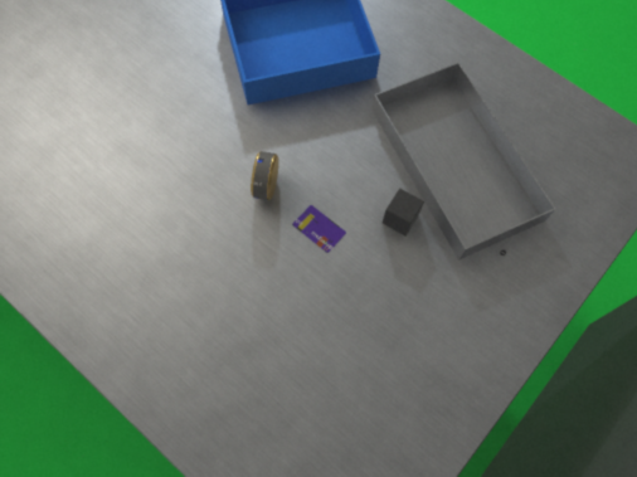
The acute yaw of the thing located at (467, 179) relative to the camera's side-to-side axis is 65 deg.
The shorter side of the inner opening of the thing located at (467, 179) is 17.9 centimetres.
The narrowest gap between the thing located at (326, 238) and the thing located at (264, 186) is 5.8 centimetres.
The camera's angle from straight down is 22 deg.
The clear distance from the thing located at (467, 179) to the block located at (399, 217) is 2.2 centimetres.
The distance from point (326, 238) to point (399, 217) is 13.8 centimetres.
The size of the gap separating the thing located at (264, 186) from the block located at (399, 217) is 20.3 centimetres.
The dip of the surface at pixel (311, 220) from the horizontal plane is 0 deg.
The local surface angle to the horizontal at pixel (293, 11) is 0 deg.
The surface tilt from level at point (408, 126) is 0 deg.
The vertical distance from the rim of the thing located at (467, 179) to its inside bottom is 5.0 centimetres.
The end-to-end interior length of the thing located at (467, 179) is 34.0 centimetres.
